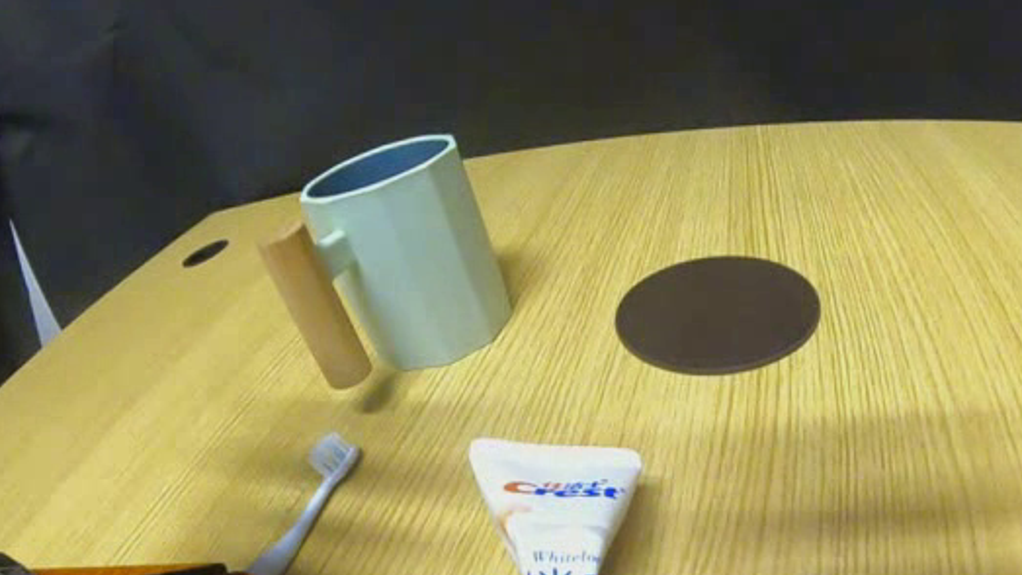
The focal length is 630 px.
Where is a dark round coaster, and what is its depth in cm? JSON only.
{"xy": [718, 313], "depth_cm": 26.7}
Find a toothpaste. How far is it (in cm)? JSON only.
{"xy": [561, 554], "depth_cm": 14.6}
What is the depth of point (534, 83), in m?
0.49
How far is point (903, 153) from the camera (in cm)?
36.5
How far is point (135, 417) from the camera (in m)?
0.33
